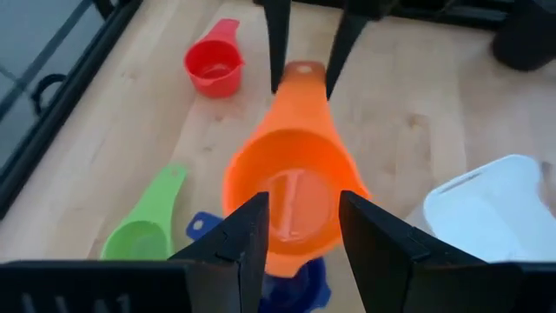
To touch the orange measuring cup @ (292, 162), would the camera have to travel farther than the green plastic measuring cup @ (140, 239) is from it?
no
To crop the orange measuring cup @ (292, 162) out of the photo while keeping the red cup @ (213, 61), which edge should you trim from: bottom or top?
bottom
If a person has spotted the orange measuring cup @ (292, 162), is looking rightward in the picture the right advice for finding the green plastic measuring cup @ (140, 239)?
no
Which way should the gripper drift, right or left, to bump into the green plastic measuring cup @ (140, 239)?
left
